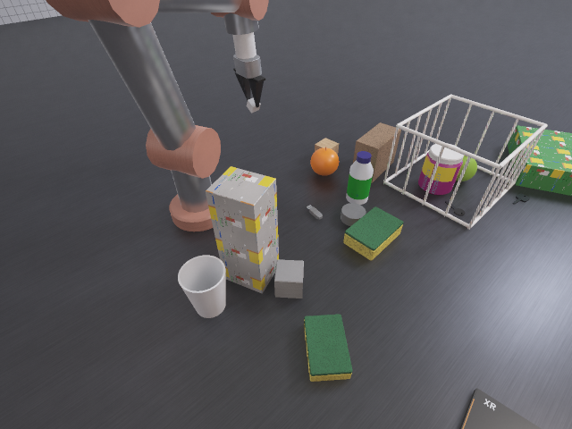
The z-distance from the camera to the box at column 246, row 226 is 0.491 m.
The estimated depth of the cup at column 204, row 279 from the camera is 0.571 m.
Relative to the camera, the cylinder at column 351, row 213 sits at a depth of 0.716 m.
Measured from the camera, the jar at column 443, row 171 is 0.743 m away.
Measured from the camera, pixel column 328, row 147 is 0.871 m away.
Pixel column 38, row 83 sits 1.346 m from the camera.
A string stretched from the box at column 246, row 226 to the jar at column 443, row 171 would measure 0.493 m.
